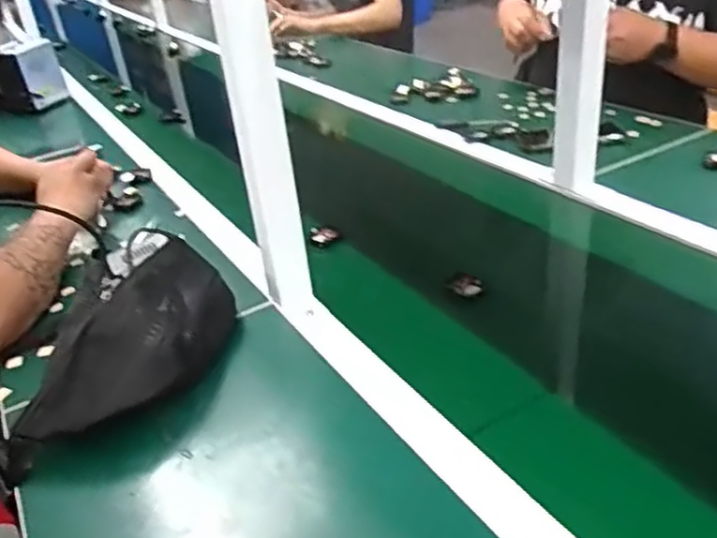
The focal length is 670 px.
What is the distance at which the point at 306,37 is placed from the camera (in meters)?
1.887

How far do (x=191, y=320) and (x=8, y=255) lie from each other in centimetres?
28.5

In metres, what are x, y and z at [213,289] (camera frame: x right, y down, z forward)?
(-0.155, 0.022, 0.708)

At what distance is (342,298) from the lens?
0.737 metres

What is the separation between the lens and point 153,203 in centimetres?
105.8

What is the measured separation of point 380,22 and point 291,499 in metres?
1.570

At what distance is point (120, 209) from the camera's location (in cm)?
104.8

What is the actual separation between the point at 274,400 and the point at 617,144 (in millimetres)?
709

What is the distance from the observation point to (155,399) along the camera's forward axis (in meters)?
0.606

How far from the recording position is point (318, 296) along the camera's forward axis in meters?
0.736

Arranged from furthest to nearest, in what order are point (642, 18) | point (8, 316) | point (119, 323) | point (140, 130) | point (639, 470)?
1. point (140, 130)
2. point (642, 18)
3. point (8, 316)
4. point (119, 323)
5. point (639, 470)

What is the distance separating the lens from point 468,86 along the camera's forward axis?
4.502 feet

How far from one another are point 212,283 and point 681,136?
31.46 inches

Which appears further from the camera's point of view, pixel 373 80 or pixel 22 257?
pixel 373 80

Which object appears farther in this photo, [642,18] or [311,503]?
[642,18]

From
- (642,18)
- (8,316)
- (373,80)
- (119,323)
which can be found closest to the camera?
(119,323)

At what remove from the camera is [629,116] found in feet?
3.781

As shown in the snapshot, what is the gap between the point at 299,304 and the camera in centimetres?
72.9

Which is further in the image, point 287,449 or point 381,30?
point 381,30

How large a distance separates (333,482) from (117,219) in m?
0.528

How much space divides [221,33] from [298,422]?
0.444 meters

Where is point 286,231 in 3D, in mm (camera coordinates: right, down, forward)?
(-77, -39, 704)

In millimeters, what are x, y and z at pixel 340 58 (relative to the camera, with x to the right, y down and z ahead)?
(-53, -618, 1960)
